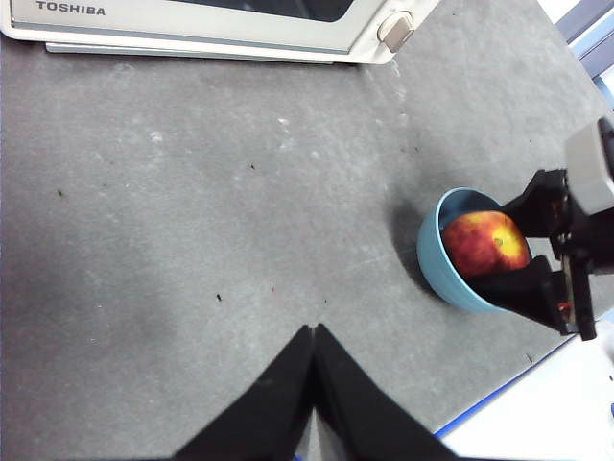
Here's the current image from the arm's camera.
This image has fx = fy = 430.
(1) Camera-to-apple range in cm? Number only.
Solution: 37.4
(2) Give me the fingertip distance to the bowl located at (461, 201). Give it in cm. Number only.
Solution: 34.3
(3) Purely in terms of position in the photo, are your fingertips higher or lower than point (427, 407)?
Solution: higher
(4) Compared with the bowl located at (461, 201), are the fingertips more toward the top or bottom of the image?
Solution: bottom
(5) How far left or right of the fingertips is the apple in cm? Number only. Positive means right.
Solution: +14.5
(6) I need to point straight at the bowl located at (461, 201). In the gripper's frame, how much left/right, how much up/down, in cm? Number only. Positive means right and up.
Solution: [+14.4, -5.2]
